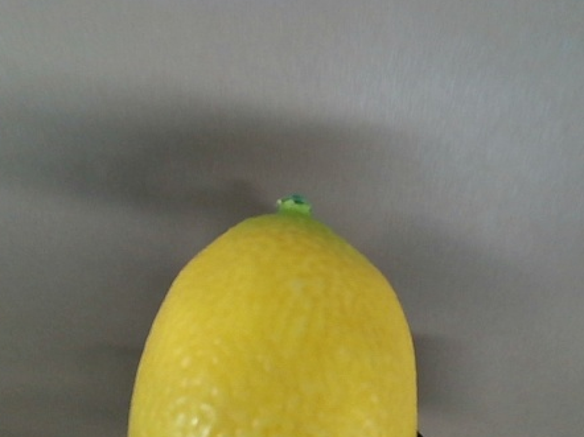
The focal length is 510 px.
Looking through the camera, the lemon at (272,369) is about 0.09 m away.
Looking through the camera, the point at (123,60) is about 0.15 m away.
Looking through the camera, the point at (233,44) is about 0.15 m away.
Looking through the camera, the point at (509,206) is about 0.15 m away.
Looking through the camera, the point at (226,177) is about 0.16 m away.
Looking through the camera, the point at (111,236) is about 0.16 m away.
